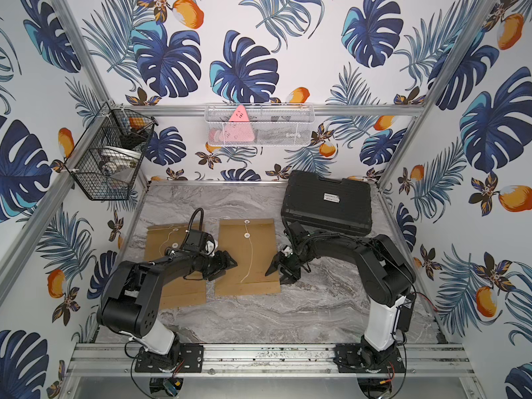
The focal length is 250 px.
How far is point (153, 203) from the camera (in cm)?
117.2
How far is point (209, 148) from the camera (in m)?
1.137
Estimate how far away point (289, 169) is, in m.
1.225
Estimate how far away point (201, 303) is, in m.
0.873
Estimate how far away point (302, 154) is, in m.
1.149
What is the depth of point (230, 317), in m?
0.843
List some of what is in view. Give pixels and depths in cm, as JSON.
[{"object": "black plastic tool case", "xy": [345, 203], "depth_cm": 107.1}]
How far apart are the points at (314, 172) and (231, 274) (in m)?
0.651
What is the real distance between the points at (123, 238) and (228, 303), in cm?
56.1
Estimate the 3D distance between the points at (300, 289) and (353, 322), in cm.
19.9
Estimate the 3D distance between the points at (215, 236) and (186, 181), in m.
0.412
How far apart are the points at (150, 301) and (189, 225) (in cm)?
34.6
